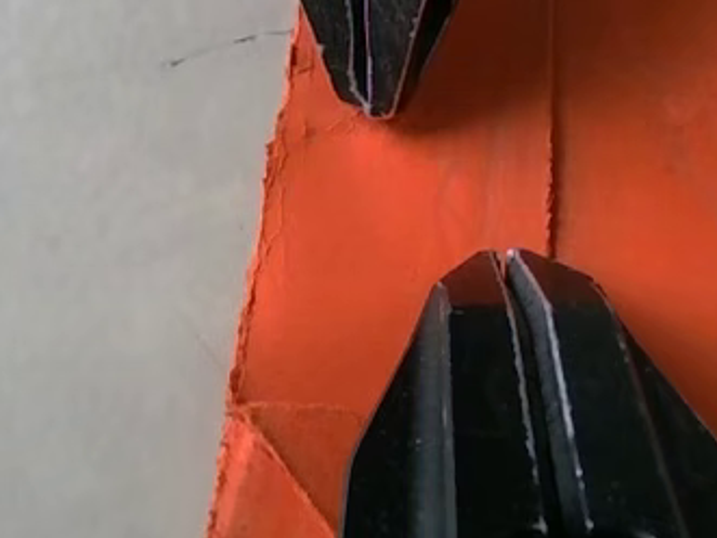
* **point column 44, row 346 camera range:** 11.0 centimetres
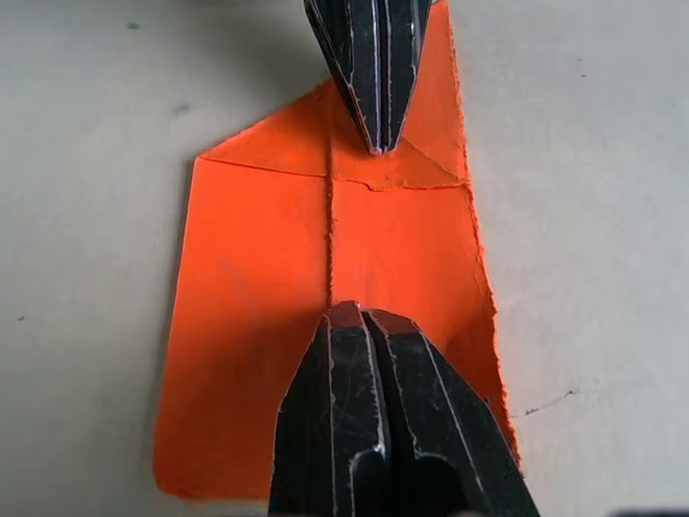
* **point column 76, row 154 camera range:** 11.9 centimetres
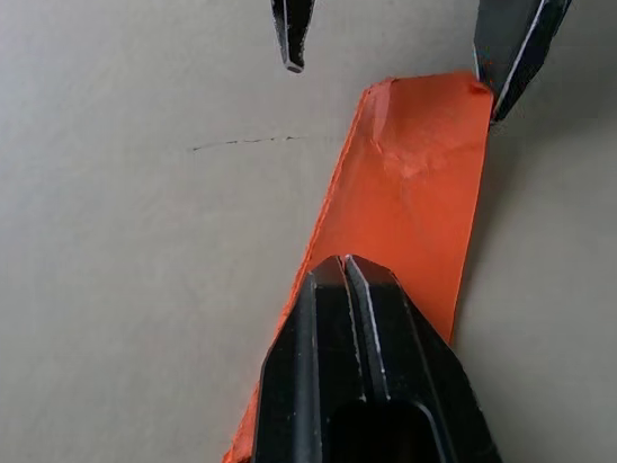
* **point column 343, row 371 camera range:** 6.0 centimetres
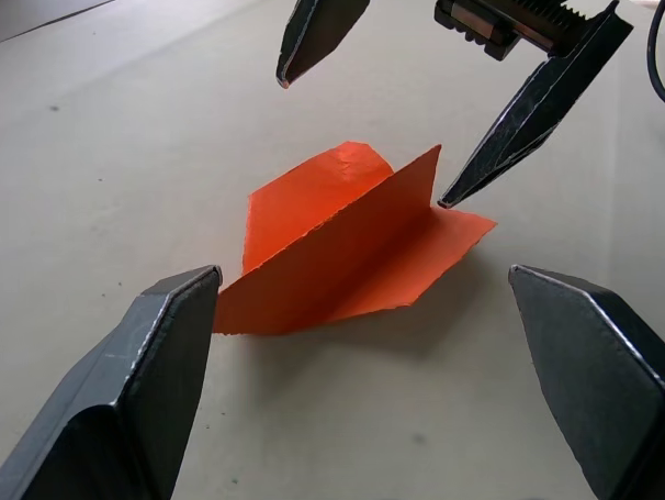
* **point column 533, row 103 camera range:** 12.5 centimetres
